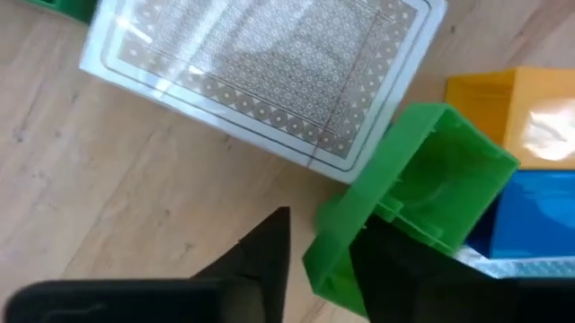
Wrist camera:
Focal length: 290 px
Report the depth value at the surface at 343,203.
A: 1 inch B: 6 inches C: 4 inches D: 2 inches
C
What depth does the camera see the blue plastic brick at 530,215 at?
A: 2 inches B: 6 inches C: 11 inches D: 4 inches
D
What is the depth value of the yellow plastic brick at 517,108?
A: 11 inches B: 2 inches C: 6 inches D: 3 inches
D
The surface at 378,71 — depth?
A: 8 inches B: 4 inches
B
